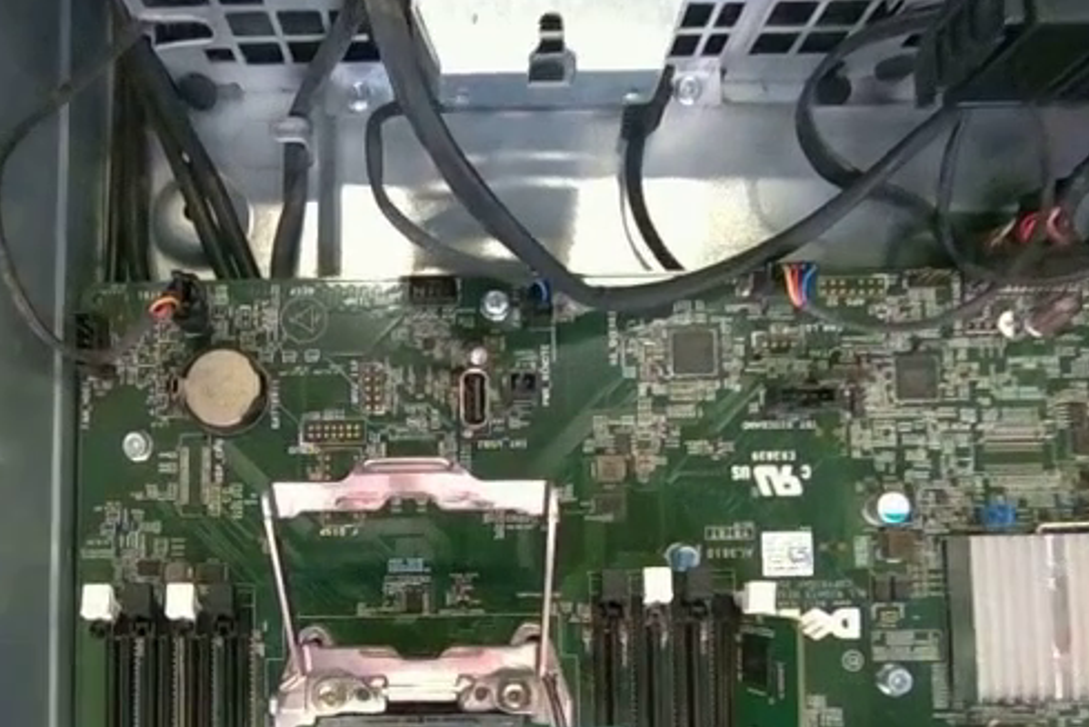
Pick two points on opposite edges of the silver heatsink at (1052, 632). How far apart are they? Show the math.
Physical size ≈ 4.1 cm
Edge pixels: (1048, 532), (1055, 701)
Size in the image = √((1055 - 1048)² + (701 - 532)²) = 169 px
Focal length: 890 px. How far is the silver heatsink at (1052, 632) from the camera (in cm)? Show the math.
Distance from the camera = focal length × physical size / size in the image = 890 × 4.1 / 169 = 21.6 cm
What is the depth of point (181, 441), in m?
0.23
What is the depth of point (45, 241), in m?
0.22
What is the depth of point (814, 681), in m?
0.22
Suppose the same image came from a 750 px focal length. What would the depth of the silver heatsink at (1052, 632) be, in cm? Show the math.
Distance from the camera = focal length × physical size / size in the image = 750 × 4.1 / 169 = 18.2 cm
